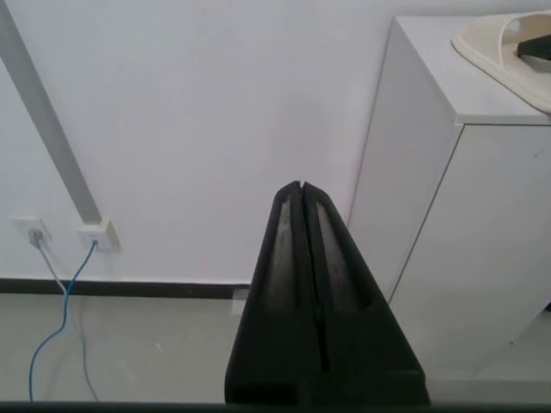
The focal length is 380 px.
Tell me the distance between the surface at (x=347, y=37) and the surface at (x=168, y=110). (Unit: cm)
About 29.4 cm.
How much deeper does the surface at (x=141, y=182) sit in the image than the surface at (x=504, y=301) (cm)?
About 15.6 cm.
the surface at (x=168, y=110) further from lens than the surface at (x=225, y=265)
No.
